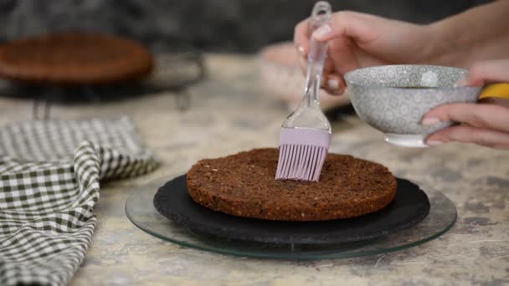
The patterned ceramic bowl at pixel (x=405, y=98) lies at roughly 38.5 in from the camera.
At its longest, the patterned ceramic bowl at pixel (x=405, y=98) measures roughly 4.8 in.
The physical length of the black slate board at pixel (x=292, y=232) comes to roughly 9.5 in.
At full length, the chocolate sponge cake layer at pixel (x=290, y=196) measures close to 7.7 in.
